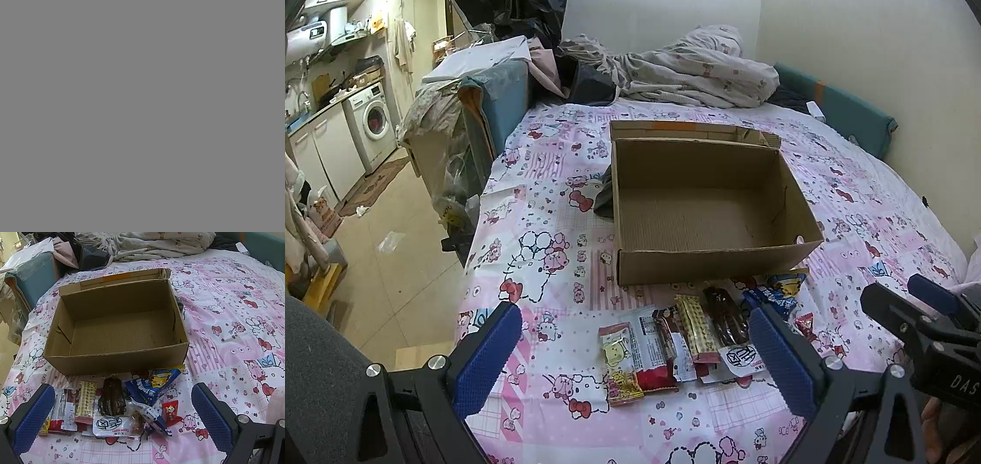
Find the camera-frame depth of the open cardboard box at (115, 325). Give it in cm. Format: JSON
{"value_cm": 43.9}
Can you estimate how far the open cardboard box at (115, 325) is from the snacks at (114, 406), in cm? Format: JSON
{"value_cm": 22.6}
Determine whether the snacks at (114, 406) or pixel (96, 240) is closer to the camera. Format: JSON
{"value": "snacks at (114, 406)"}
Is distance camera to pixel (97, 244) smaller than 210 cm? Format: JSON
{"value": true}
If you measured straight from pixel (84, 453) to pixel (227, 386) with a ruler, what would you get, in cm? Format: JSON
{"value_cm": 29.3}
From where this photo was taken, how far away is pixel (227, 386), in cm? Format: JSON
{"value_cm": 29.8}
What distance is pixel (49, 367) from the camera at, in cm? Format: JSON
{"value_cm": 37.9}
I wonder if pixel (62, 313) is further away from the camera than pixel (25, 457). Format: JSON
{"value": true}
